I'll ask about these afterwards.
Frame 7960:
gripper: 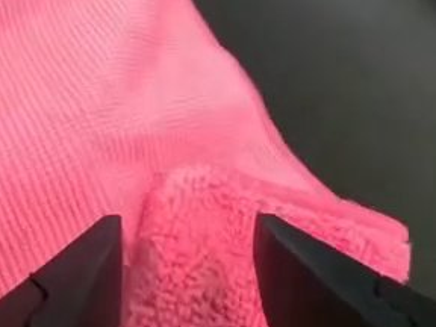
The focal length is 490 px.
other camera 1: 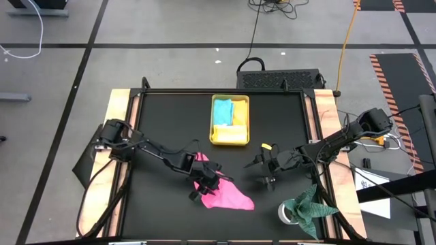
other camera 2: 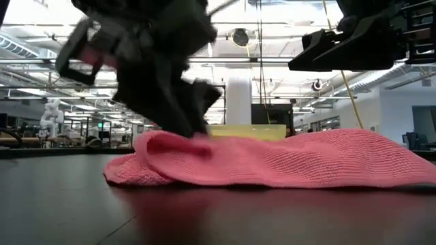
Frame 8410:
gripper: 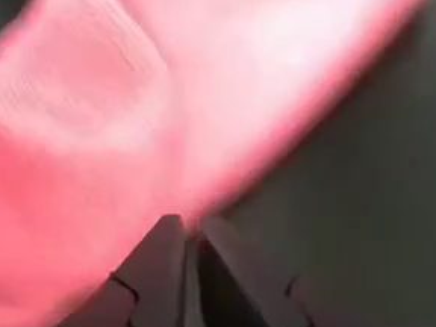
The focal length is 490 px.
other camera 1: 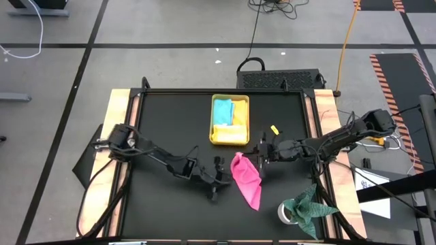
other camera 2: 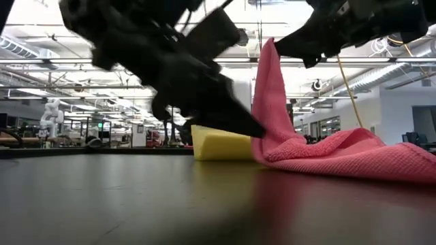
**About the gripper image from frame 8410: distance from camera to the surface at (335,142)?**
16.8 centimetres, roughly.

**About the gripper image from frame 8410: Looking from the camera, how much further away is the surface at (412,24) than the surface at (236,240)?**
10.0 centimetres behind.

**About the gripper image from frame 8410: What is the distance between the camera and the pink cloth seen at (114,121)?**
I'd estimate 16.4 centimetres.

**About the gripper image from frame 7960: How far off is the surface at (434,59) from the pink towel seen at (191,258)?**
My estimate is 13.5 centimetres.

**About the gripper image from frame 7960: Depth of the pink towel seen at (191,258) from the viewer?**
Looks like 11.7 centimetres.

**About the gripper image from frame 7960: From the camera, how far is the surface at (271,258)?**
Depth: 9.6 centimetres.

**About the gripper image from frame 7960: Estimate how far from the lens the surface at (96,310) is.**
It's roughly 7.3 centimetres from the lens.

